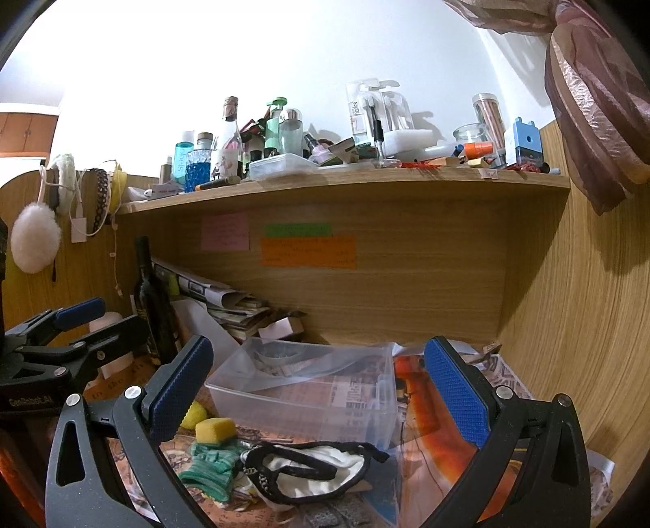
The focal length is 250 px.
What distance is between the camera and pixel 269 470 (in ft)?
0.567

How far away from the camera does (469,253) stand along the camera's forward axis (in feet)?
1.382

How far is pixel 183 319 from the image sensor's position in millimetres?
419

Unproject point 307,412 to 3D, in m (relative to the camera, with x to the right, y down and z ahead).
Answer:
(-0.014, 0.174, 0.268)

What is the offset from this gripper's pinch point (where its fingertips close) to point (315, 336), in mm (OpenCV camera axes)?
(-10, 111, 409)

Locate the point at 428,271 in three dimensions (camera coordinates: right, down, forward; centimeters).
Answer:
(21.2, 0.5, 45.2)

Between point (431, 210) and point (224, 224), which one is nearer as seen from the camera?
point (431, 210)

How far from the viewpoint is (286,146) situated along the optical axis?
0.376 m

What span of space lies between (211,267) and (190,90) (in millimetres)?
554

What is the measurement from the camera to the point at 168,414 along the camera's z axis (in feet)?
0.206

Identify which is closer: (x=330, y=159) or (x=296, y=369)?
(x=330, y=159)

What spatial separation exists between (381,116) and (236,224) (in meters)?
0.385

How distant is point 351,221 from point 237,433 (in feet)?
1.367

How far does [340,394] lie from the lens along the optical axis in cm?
38.3

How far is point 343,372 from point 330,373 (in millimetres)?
24

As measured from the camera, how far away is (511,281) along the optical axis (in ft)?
1.219

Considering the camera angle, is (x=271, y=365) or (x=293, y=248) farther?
(x=293, y=248)

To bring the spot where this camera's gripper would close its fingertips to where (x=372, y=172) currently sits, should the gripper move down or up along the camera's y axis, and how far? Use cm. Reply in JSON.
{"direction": "up", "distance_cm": 13.9}

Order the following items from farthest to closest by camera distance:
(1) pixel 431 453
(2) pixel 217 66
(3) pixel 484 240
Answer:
(2) pixel 217 66 > (3) pixel 484 240 > (1) pixel 431 453

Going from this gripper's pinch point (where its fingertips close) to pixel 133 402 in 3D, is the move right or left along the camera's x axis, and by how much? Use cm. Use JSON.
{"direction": "left", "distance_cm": 6.0}

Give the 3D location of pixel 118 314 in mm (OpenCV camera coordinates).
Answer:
(-391, 89, 368)

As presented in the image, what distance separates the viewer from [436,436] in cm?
26.1

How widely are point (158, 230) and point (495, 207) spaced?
0.752 metres

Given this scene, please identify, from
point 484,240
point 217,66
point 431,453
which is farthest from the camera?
point 217,66

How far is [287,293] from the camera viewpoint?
0.541 metres

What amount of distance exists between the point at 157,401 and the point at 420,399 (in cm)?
40.3

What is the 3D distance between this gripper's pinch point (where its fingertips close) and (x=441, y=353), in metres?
0.063
